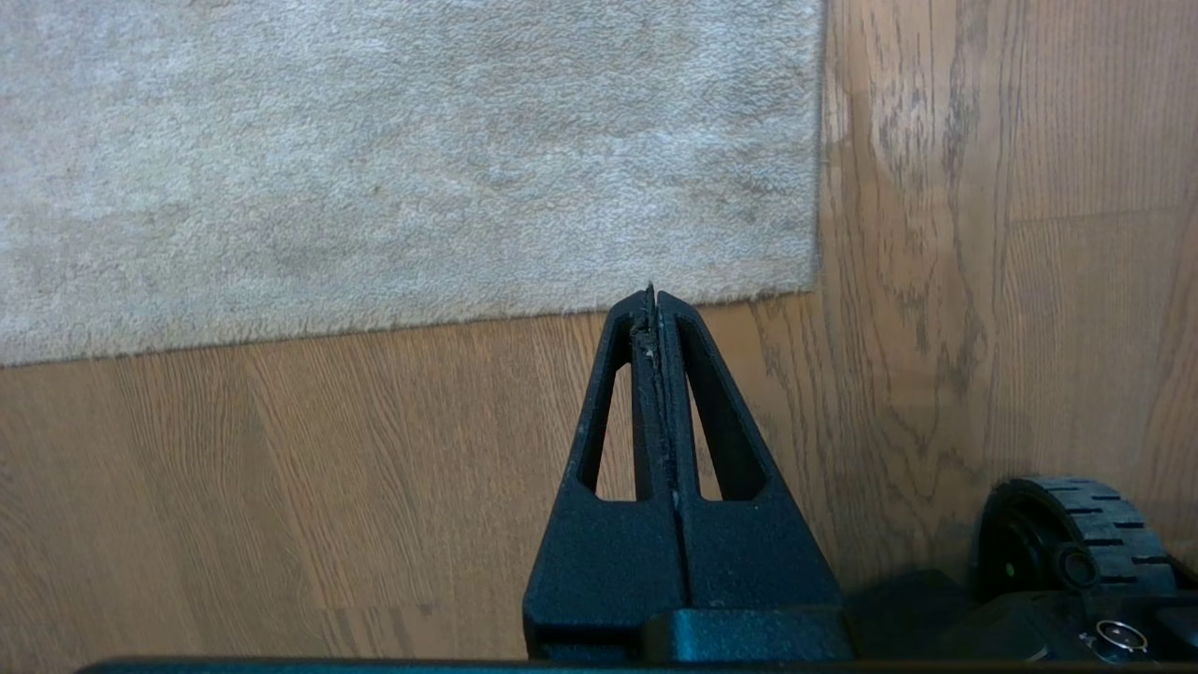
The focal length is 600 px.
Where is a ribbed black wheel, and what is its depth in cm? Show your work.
Pixel: (1059, 520)
Edges: (976, 540), (1153, 533)
Size in pixels = √((1153 - 976)² + (540 - 533)²) = 177 px
Physical size ≈ 13.3 cm
Depth = focal length × physical size / size in pixels = 600 × 13.3 / 177 = 45.1 cm
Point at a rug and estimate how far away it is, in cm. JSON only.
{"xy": [301, 167], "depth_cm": 47.4}
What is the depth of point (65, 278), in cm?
51.9
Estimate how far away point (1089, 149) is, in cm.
45.2
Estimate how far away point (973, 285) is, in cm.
48.7
